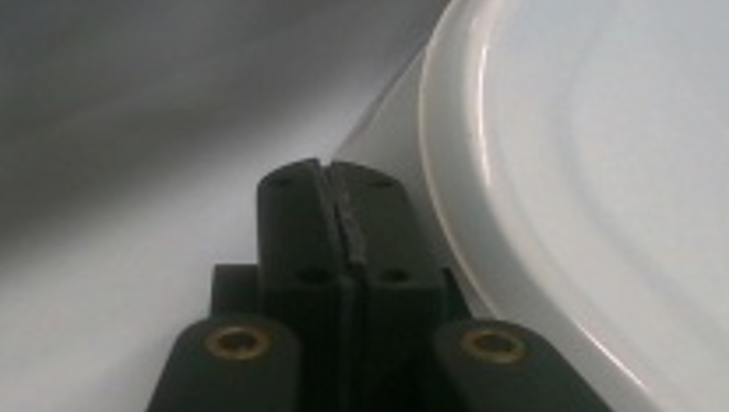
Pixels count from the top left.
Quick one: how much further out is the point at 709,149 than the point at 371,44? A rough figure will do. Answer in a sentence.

Relative to the point at 371,44, the point at 709,149 is further back by 1 in.

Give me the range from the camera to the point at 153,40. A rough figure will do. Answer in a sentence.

Looking through the camera, the point at 153,40 is about 5 in away.

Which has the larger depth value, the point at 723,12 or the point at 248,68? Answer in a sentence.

Of the pair the point at 723,12 and the point at 248,68, the one farther out is the point at 723,12.

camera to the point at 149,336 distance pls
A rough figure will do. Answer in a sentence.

The camera is separated from the point at 149,336 by 5 in.

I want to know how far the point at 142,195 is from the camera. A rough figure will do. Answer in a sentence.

Looking through the camera, the point at 142,195 is about 5 in away.

